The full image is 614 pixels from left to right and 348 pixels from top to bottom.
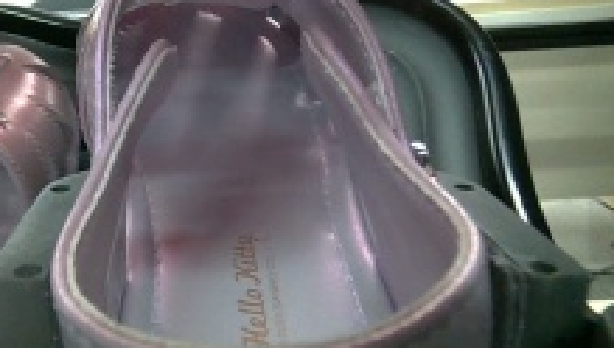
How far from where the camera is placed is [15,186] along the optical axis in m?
0.160

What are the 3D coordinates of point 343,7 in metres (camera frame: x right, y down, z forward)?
(0.008, -0.042, 0.157)

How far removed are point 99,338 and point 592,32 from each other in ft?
4.069

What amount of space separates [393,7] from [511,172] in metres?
0.100

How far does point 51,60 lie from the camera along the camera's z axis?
0.249 meters

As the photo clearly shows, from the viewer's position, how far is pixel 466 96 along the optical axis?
0.231 m

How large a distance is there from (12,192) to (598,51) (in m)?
1.385

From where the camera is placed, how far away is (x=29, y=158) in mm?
164

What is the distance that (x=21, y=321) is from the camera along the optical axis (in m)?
0.067

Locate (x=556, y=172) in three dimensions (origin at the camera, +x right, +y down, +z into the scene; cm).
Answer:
(57.4, -0.3, 154.9)

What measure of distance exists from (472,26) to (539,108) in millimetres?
1278

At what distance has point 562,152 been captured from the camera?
1.510 meters

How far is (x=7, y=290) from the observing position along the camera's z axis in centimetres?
6.7

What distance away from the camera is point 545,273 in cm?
8.1

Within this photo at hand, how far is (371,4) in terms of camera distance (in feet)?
0.877

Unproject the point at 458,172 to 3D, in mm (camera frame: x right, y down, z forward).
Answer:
(48, 0, 210)
